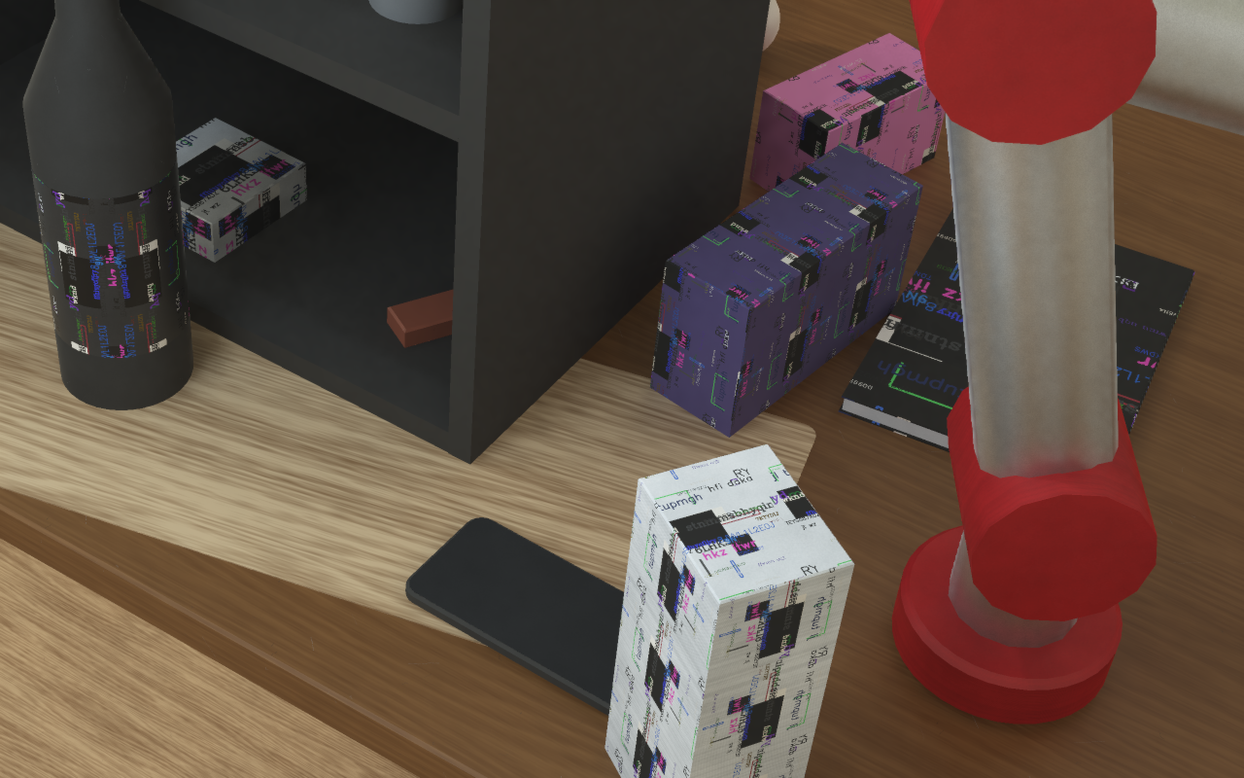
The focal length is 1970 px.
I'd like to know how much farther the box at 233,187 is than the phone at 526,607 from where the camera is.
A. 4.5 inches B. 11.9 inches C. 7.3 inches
C. 7.3 inches
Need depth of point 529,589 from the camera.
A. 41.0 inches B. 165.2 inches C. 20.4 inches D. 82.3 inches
A. 41.0 inches
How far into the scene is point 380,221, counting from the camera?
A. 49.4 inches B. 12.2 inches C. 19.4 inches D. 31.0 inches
A. 49.4 inches
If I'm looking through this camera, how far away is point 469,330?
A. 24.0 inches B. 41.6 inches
B. 41.6 inches
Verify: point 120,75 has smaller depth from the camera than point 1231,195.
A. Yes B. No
A. Yes
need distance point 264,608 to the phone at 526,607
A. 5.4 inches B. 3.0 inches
A. 5.4 inches
